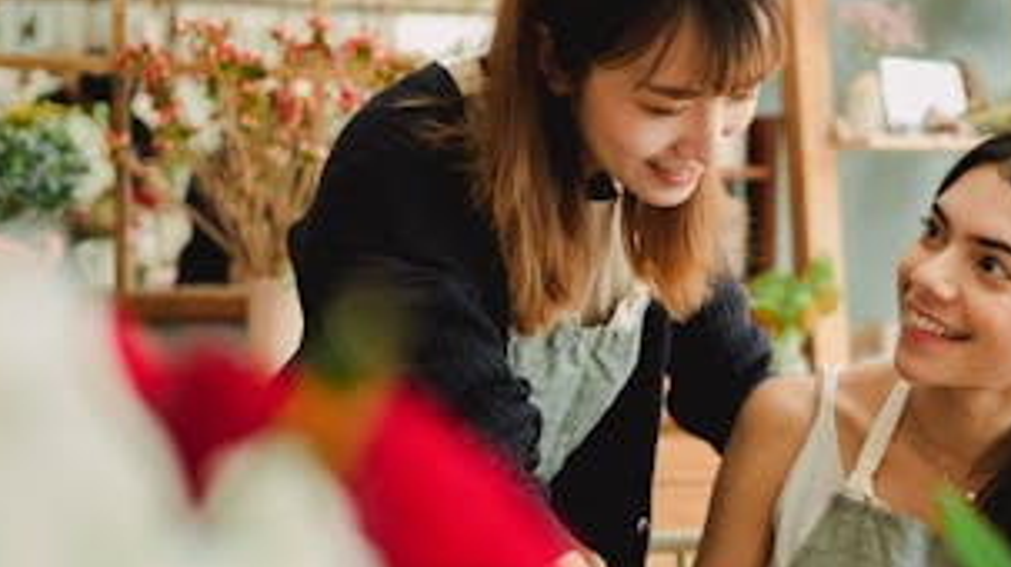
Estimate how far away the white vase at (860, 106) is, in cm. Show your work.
Opposite edges: (860, 70), (866, 135)
Real span ≈ 14.5 cm
Span in pixels = sqrt((866 - 860)^2 + (135 - 70)^2) = 65 px
Focal length ≈ 1580 px
Depth = focal length * real span / span in pixels = 1580 * 14.5 / 65 = 352.5 cm
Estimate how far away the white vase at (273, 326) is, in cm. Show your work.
Opposite edges: (275, 276), (275, 367)
Real span ≈ 14.5 cm
Span in pixels = 367 - 276 = 91 px
Depth = focal length * real span / span in pixels = 1580 * 14.5 / 91 = 251.8 cm
